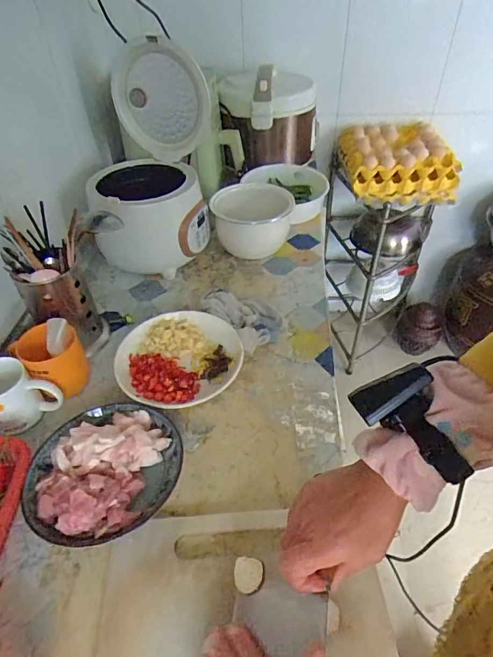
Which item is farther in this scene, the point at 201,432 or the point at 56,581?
the point at 201,432

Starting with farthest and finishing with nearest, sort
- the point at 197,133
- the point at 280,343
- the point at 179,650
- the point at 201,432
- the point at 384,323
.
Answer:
the point at 384,323, the point at 197,133, the point at 280,343, the point at 201,432, the point at 179,650

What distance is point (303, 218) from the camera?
1047 mm

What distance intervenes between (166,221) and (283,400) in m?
0.412

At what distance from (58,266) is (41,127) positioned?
17.71 inches

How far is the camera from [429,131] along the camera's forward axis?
4.319 feet

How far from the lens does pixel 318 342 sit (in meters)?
0.735

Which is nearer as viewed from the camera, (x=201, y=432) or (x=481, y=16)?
(x=201, y=432)

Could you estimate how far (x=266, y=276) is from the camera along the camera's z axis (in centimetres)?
86.4

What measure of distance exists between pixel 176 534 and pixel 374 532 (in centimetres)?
25.3

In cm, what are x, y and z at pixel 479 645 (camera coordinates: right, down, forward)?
(26.6, 36.2, 47.0)

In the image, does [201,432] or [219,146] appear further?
[219,146]

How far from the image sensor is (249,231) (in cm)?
100.7

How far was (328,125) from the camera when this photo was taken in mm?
1342

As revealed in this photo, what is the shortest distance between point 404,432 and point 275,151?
3.342ft

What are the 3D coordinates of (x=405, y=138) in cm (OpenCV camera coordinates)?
(50.7, -60.6, 131.3)

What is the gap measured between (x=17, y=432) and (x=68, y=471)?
13.6 cm

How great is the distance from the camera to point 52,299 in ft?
2.127

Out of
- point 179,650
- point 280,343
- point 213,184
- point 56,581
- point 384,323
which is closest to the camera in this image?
point 179,650

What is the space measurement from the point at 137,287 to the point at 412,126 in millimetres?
1064

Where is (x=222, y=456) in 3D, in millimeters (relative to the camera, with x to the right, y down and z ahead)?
(-33, 179, 577)

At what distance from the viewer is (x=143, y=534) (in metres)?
0.492

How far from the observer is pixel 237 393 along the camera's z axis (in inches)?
25.87
